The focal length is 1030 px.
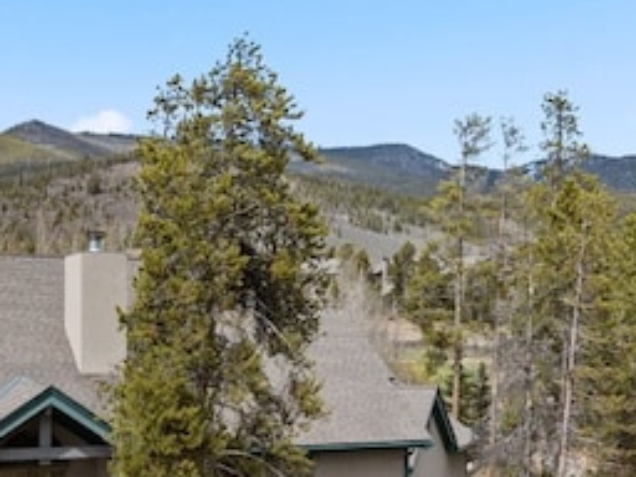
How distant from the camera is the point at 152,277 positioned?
12.7 m

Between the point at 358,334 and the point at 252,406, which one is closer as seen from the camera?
the point at 252,406

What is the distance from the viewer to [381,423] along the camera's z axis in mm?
22071

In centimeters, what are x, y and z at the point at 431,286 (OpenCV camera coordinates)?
(449, 201, 4206)

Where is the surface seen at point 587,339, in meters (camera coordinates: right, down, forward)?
(3.95, 1.51, 15.55)

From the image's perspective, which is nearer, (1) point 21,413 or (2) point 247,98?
(2) point 247,98

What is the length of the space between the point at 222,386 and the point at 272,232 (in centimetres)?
206

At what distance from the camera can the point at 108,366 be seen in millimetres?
21253

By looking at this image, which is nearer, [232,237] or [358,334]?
[232,237]

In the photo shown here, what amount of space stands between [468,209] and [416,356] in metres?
24.3

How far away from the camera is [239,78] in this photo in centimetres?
1301

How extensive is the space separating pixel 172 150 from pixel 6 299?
1103cm

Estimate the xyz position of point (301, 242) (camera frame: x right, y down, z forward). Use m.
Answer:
(-0.22, 0.06, 13.30)

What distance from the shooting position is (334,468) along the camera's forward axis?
2158cm

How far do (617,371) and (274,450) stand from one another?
18.3 ft

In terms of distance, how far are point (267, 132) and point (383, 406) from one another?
11005mm

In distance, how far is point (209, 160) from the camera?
1286 cm

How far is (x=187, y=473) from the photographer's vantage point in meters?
12.3

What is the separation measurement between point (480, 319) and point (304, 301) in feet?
81.6

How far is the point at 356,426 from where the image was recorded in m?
21.8

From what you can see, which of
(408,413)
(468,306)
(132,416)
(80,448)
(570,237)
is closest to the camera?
(132,416)

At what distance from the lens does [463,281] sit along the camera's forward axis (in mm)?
40032

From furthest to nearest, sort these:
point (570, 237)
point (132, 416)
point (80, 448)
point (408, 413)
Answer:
point (408, 413) → point (80, 448) → point (570, 237) → point (132, 416)
